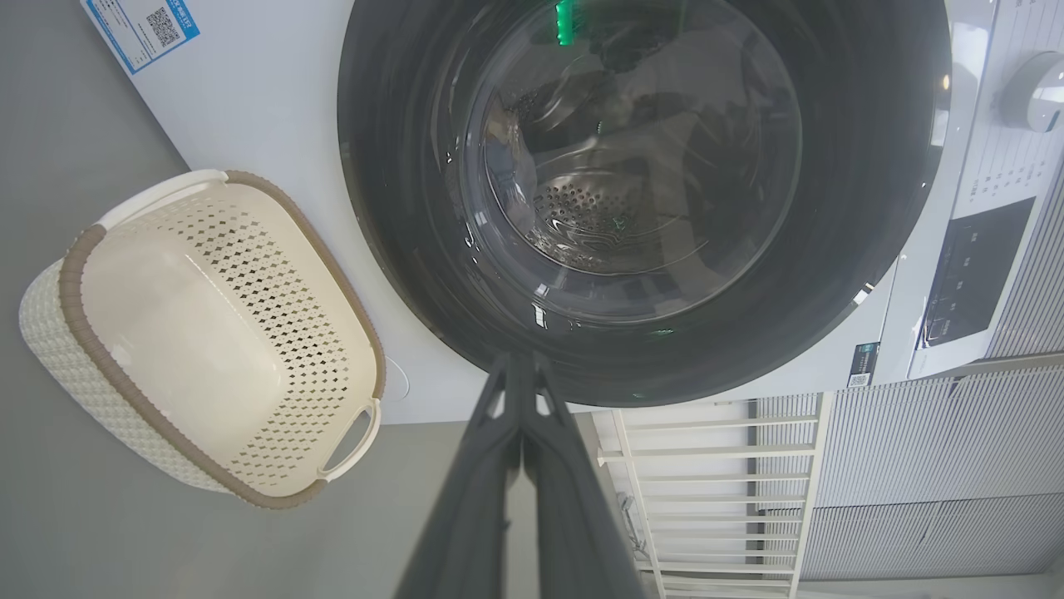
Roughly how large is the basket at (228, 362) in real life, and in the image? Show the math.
Actual size ≈ 28.3 cm
Edge pixels: (112, 210), (322, 486)
Size in pixels = √((322 - 112)² + (486 - 210)²) = 347 px
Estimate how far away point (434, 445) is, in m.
0.782
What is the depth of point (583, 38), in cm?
31.1
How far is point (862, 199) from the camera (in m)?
0.293
